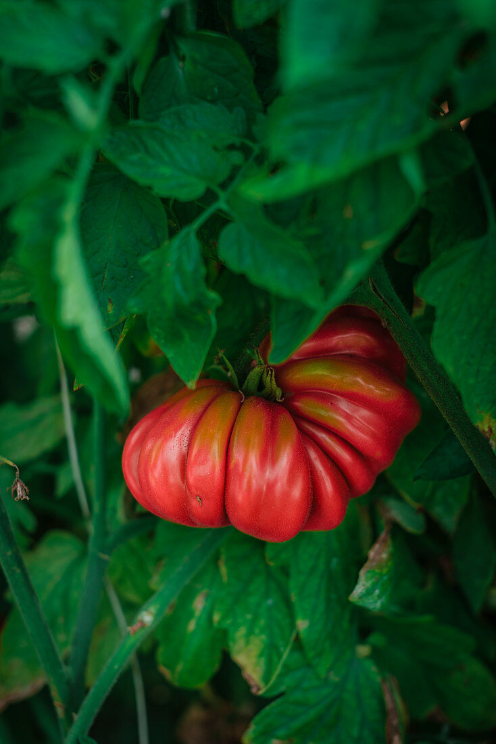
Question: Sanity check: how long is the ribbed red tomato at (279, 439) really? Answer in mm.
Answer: 110 mm

